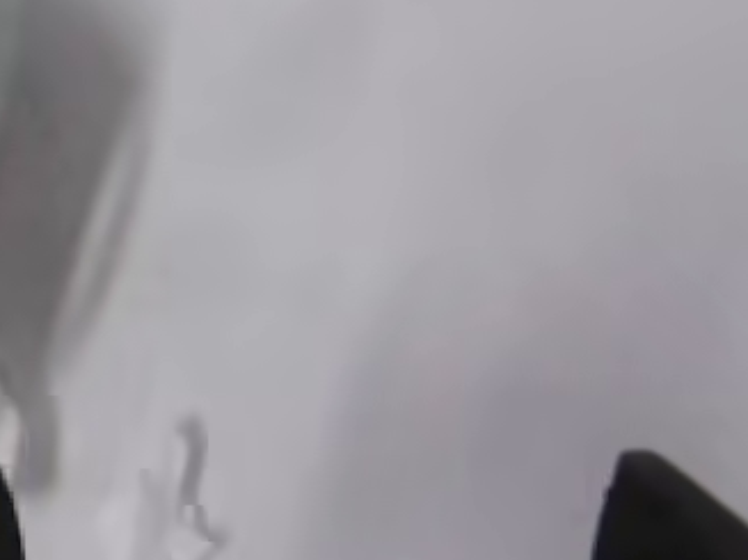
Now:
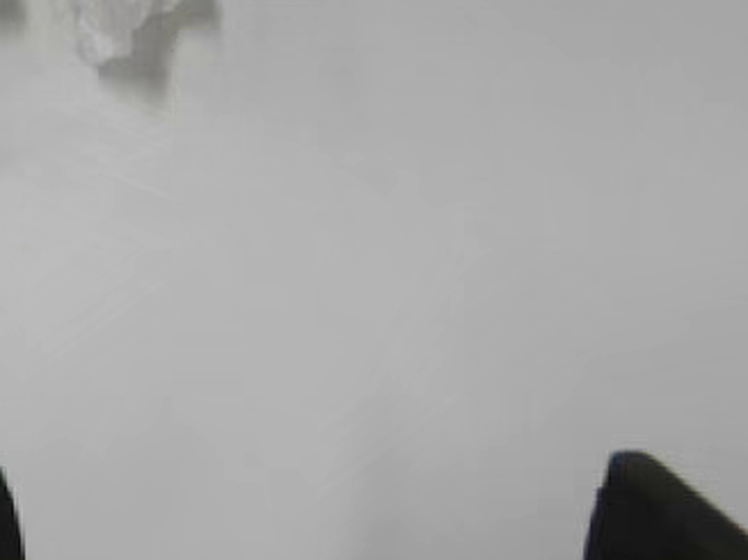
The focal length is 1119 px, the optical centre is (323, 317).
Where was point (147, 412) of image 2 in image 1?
out of view
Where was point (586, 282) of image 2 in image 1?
out of view
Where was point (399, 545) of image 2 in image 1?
out of view
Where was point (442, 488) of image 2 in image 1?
out of view
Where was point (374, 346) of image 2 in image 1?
out of view
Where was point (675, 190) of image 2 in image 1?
out of view
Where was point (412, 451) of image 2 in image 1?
out of view
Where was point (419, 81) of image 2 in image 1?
out of view
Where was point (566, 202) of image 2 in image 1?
out of view
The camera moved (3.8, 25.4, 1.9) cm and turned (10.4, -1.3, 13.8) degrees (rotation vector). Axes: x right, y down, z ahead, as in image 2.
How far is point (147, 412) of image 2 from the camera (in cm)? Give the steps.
In image 1: out of view, so can't triangulate
Depth ≈ 28.5 cm
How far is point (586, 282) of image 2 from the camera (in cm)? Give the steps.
In image 1: out of view, so can't triangulate
Depth ≈ 28.9 cm
